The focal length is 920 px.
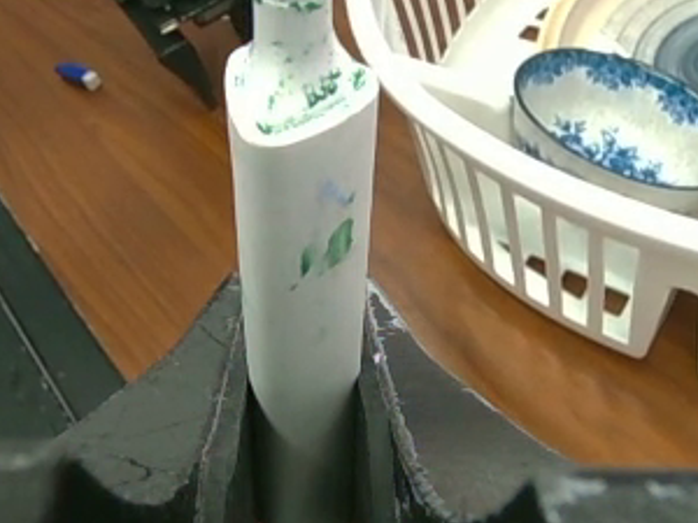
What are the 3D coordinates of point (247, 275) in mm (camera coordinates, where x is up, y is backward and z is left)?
(-1, -93, 10)

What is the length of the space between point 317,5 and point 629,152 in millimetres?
462

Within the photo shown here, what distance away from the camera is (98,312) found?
1.838ft

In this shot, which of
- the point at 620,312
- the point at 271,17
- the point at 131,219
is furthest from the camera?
the point at 131,219

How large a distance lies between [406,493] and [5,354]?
52.2 cm

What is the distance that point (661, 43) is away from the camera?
1.777 feet

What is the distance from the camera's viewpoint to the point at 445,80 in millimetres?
478

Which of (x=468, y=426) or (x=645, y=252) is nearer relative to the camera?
(x=468, y=426)

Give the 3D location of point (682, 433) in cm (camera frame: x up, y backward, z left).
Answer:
(-8.4, -46.2, -16.3)

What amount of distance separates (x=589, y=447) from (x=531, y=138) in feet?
0.51

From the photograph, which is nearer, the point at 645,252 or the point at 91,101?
the point at 645,252

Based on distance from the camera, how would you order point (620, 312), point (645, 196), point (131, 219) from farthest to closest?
1. point (131, 219)
2. point (620, 312)
3. point (645, 196)

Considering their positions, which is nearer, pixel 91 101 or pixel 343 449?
pixel 343 449

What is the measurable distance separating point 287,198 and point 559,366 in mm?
431

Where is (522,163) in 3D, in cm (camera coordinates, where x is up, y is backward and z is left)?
(3.9, -36.5, -6.9)

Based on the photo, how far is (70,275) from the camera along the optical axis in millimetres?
579

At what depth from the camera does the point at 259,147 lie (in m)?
0.08

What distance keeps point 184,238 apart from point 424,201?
153 mm

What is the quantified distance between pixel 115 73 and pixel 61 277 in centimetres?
18.4

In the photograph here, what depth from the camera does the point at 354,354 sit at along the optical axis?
0.10 meters

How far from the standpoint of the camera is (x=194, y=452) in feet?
0.27

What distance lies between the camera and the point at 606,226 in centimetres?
35.4

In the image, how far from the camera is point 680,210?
43.0cm
